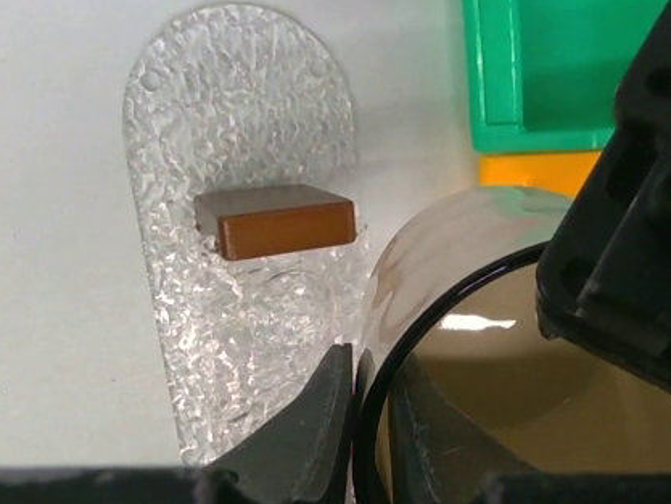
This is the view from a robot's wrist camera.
Q: Give me the depth of the spot at x=314, y=126. Use a full sentence.
A: The camera is separated from the spot at x=314, y=126 by 35.0 cm.
Q: What's the distance from my viewpoint to the textured oval mat located at x=232, y=102? Use a full sentence.
A: The distance from the camera to the textured oval mat located at x=232, y=102 is 33.4 cm.
Q: What distance separates the brown block located at x=282, y=224 from the textured oval mat located at x=232, y=102? Use a full sentence.
A: The Euclidean distance from the brown block located at x=282, y=224 to the textured oval mat located at x=232, y=102 measures 9.8 cm.
Q: The brown block located at x=282, y=224 or the spot at x=203, y=353: which one is nearer the camera? Use a full sentence.
A: The brown block located at x=282, y=224 and the spot at x=203, y=353 differ in depth, and the closer of them is the brown block located at x=282, y=224.
Q: how about the spot at x=213, y=454, is it farther than 60 cm from the camera
True or false?
A: false
Q: What's the camera depth reading for the spot at x=306, y=47? Use a full sentence.
A: From the lens, the spot at x=306, y=47 is about 34.1 cm away.
